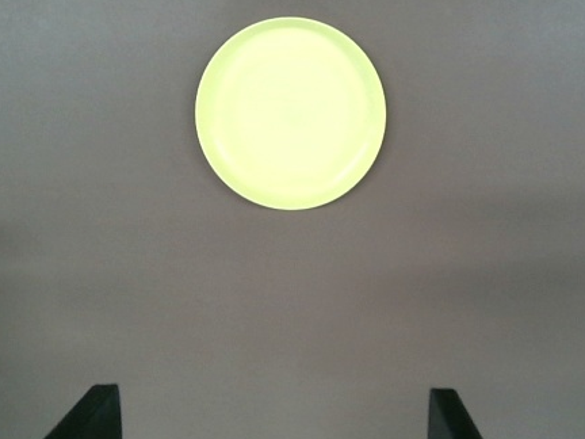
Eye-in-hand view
Q: Please tell me the depth of the spot at <48, 132> as seen from the camera. Use centimeters. No need to be exact. Number only.
A: 54
Q: Please tell me the depth of the spot at <428, 262> as seen from the camera. Use centimeters. No need to be exact. Number only.
A: 56
Q: Please tell me the depth of the yellow plate at <290, 111> as seen from the camera. Use centimeters. No need to be exact. Number only.
A: 52
Q: Please tell me the depth of the spot at <333, 19> as seen from the camera. Use centimeters. No need to be exact. Number only.
A: 50
Q: Please tell me the depth of the spot at <539, 214> as seen from the camera. Use centimeters. No need to be exact. Number only.
A: 54
Q: Please tell me the depth of the spot at <201, 417> as seen from the camera. Use centimeters. No need to be exact. Number only.
A: 61
Q: What distance is the spot at <275, 422> from the camera at? Use centimeters. No need to be exact. Number only.
A: 61
